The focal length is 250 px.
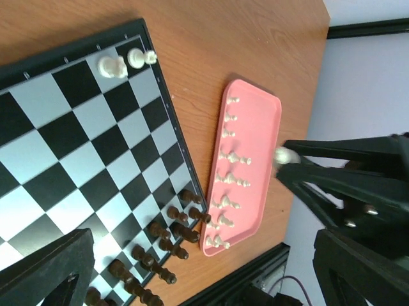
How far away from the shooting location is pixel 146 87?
0.264 m

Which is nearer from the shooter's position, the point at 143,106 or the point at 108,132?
the point at 108,132

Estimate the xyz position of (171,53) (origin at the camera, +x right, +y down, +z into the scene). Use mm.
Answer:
(-38, -122, 302)

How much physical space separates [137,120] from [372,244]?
230mm

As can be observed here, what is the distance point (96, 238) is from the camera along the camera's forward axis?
249 mm

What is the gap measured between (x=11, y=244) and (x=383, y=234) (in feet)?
0.893

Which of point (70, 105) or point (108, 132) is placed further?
point (108, 132)

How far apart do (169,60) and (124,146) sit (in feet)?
0.402

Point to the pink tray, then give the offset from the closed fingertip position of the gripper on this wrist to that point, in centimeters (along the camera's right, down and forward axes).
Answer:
[262, 121], offset (12.4, -10.2, 42.2)

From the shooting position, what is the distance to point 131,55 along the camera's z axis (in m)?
0.238

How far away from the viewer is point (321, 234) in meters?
0.089

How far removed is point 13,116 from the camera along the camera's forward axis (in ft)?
0.585

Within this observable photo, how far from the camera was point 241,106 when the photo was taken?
1.458ft

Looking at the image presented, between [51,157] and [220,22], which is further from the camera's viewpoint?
[220,22]

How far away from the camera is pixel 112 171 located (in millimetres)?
250

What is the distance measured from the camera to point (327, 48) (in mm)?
815

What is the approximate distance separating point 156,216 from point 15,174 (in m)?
0.162

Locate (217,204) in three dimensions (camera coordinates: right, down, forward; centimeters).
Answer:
(2.4, 8.4, 41.3)
